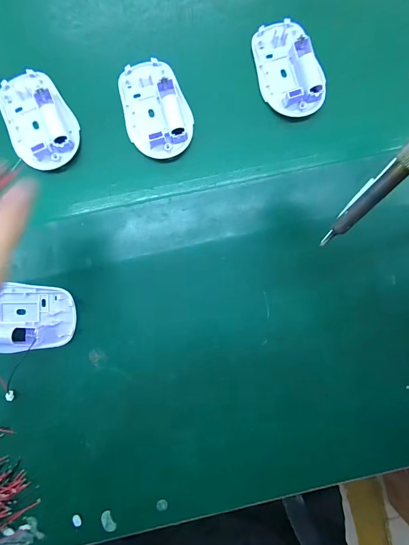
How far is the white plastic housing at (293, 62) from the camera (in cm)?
29.5
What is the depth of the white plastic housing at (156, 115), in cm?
29.1
